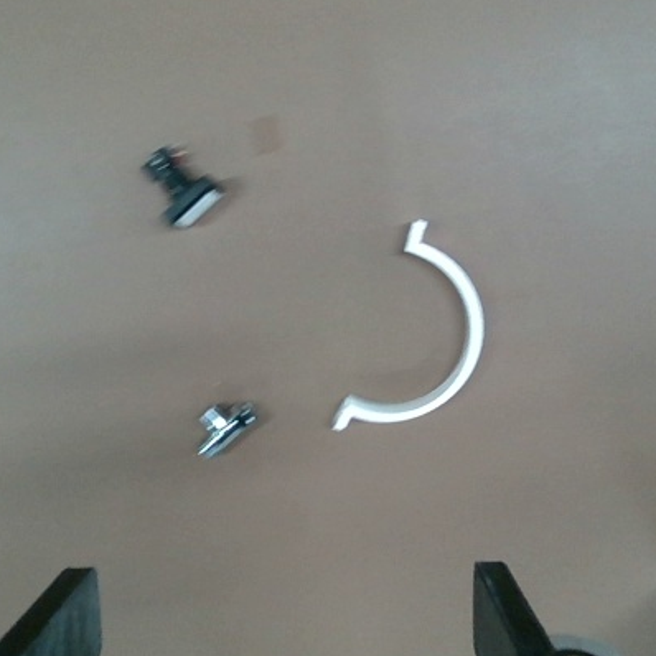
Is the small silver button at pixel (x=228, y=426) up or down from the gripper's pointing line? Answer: down
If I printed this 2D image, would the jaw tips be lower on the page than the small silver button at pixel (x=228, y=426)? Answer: yes
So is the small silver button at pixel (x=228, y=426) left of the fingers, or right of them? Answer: left
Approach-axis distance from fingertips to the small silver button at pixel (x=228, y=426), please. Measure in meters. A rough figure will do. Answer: approximately 0.41 m
